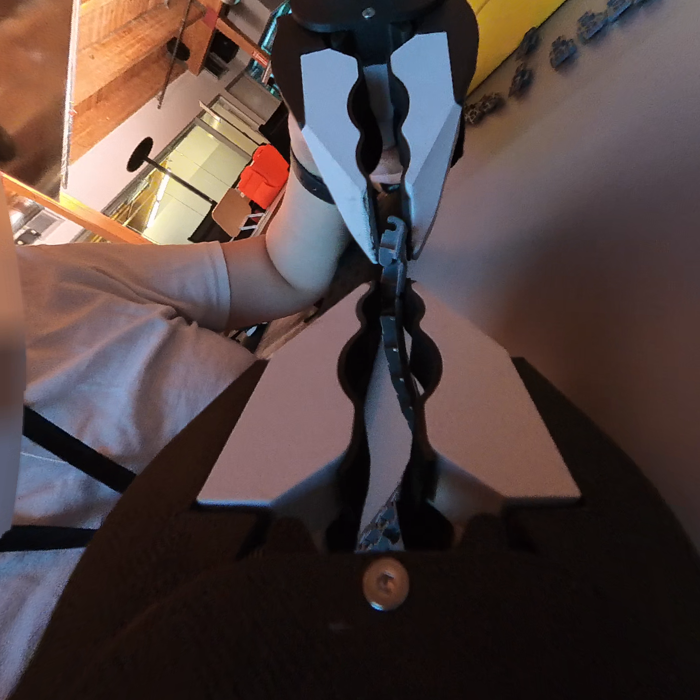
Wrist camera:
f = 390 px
1. Depth estimate for point [103, 410], please. No need to be exact.
Around 34cm.
2. Estimate depth: point [391, 68]. No need to be exact.
Around 15cm.
3. I need the actual distance from point [391, 68] to point [103, 410], not the on-screen one. No need to be exact.
Around 33cm.
4. Is point [633, 488] farther from the camera than point [1, 17]? (yes/no)
No.
5. Quick one: point [293, 201] nearer the lens than point [11, 679]? (yes/no)
No.
